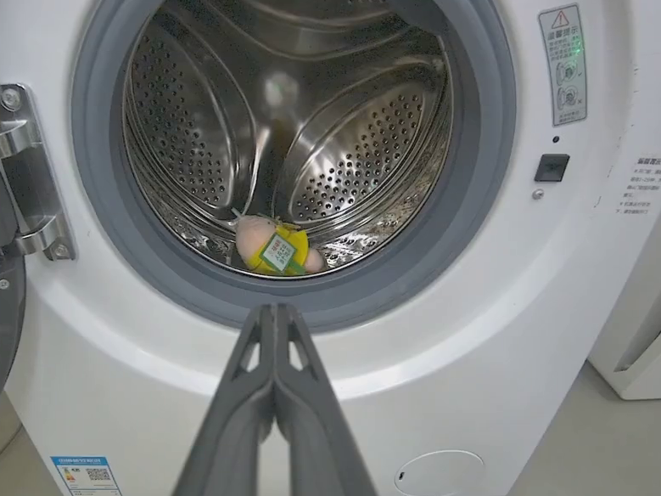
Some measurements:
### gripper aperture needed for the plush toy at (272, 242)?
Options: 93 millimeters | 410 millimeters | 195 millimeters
93 millimeters

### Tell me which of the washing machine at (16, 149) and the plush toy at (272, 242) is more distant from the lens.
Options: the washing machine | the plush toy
the plush toy

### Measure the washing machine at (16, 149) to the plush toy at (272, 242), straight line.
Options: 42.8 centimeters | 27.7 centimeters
27.7 centimeters

